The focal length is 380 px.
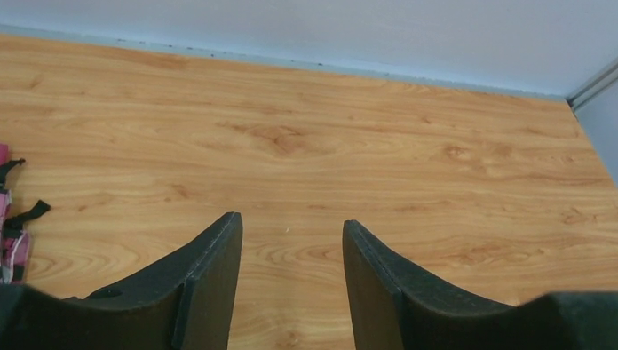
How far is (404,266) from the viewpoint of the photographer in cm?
9.5

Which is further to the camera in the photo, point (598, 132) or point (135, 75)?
point (598, 132)

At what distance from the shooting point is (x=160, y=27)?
0.583 metres

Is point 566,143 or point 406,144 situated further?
point 566,143

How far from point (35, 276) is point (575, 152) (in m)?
0.921

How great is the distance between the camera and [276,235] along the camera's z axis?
1.614 feet

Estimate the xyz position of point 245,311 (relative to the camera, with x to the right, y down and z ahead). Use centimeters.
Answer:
(-7.3, 15.5, 43.3)

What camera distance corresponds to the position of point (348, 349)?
1.468ft

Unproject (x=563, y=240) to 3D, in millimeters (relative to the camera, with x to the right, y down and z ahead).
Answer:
(421, 108, 646)

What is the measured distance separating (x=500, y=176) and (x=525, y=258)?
0.148m

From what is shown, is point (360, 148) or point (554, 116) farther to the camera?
point (554, 116)

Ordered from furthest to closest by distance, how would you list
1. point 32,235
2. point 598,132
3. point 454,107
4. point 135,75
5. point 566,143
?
point 598,132 → point 566,143 → point 454,107 → point 135,75 → point 32,235

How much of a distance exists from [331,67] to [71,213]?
476 millimetres

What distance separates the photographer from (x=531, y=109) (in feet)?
2.661

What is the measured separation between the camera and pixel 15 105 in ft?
1.539

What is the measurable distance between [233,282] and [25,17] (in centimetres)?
61.6

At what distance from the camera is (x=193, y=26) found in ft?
1.932

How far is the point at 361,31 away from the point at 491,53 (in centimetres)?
27.6

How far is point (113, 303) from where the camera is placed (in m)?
0.062

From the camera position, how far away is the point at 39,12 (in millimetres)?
529

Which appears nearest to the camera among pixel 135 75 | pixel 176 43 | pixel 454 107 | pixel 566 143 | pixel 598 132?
pixel 135 75

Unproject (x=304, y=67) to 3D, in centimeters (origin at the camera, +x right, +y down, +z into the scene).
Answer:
(-0.9, -18.6, 66.9)

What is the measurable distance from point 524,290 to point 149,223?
20.96 inches
